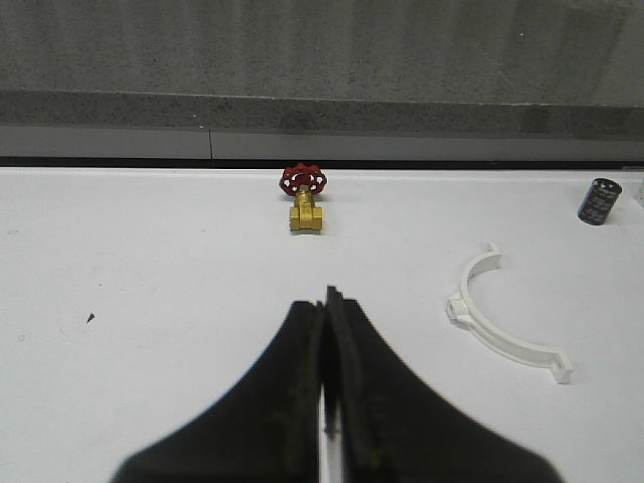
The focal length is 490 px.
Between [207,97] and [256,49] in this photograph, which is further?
[256,49]

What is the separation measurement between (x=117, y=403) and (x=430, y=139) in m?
0.440

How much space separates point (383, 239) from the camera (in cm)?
51.7

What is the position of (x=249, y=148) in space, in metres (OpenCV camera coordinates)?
(-0.090, -0.086, 0.599)

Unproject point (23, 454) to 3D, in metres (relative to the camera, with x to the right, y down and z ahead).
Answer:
(-0.197, 0.155, 0.327)

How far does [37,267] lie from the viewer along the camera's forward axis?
0.457 meters

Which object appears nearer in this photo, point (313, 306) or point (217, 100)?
point (313, 306)

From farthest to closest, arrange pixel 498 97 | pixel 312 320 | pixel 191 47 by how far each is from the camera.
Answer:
pixel 191 47 → pixel 498 97 → pixel 312 320

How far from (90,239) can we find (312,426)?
0.477 meters

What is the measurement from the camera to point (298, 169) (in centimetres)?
53.3

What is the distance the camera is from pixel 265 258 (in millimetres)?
485

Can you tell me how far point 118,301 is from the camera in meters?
0.431

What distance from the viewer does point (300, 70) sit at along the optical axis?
1.984ft

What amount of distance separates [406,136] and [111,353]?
1.309 feet

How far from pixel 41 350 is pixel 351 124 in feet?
1.238

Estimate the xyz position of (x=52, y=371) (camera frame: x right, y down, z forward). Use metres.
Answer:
(-0.203, 0.115, 0.375)

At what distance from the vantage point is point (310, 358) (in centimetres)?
9.3

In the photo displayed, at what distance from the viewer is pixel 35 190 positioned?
54.4 cm

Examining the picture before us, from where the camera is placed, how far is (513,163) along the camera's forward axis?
25.33 inches

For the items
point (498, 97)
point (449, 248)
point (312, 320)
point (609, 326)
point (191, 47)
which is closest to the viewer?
point (312, 320)

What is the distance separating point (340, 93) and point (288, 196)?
132 mm

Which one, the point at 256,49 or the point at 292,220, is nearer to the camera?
the point at 292,220

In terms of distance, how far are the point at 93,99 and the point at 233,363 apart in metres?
0.331
